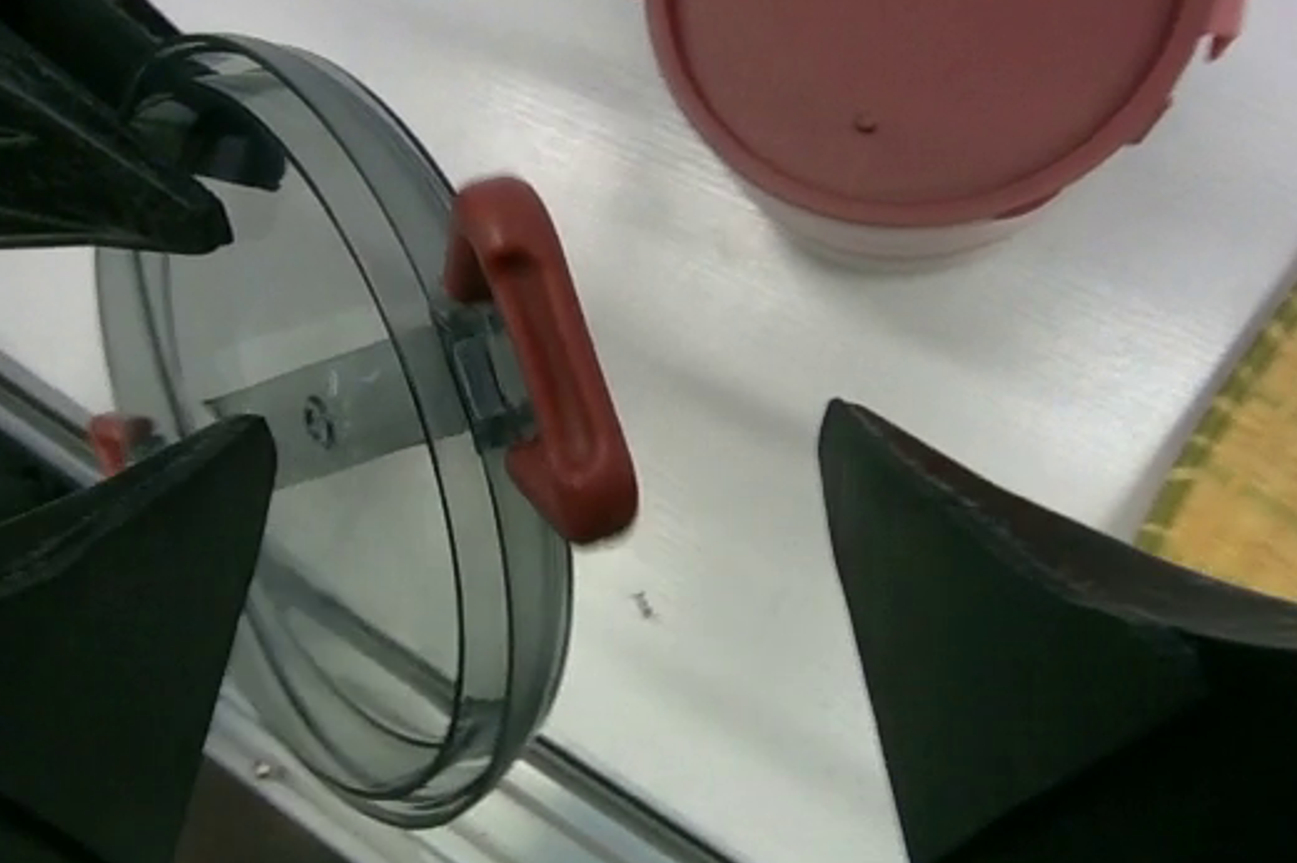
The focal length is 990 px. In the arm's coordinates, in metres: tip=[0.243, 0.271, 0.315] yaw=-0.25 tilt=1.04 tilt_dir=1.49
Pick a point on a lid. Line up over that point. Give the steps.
Lid: pixel (450, 445)
Spot straight below the gripper: (544, 431)
Gap right in the image ≈ -0.008 m
Gap up in the image ≈ -0.002 m
Image right, in the arm's axes = (cos(yaw), sin(yaw)) = (cos(-0.25), sin(-0.25)) = (0.969, -0.247)
Image up, in the arm's axes = (-sin(yaw), cos(yaw)) = (0.247, 0.969)
Move = gap right · image right + gap up · image up = -0.008 · (0.969, -0.247) + (-0.002) · (0.247, 0.969) = (-0.008, 0.000) m
New position = tip + move = (0.243, 0.271) + (-0.008, 0.000) = (0.235, 0.271) m
Length of the move = √((-0.008)² + 0.000²) = 0.008 m
Already lined up (within 0.02 m)? 0.008 < 0.02, so yes
